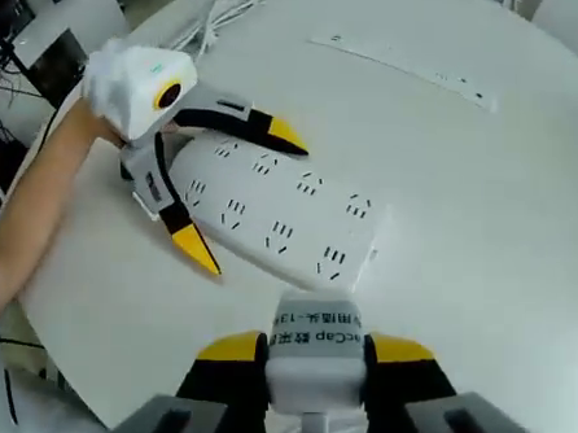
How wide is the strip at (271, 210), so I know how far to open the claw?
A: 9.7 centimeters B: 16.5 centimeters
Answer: A
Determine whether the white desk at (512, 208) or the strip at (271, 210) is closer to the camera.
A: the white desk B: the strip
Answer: B
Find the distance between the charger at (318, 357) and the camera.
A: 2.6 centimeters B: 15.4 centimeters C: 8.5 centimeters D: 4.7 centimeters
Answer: C
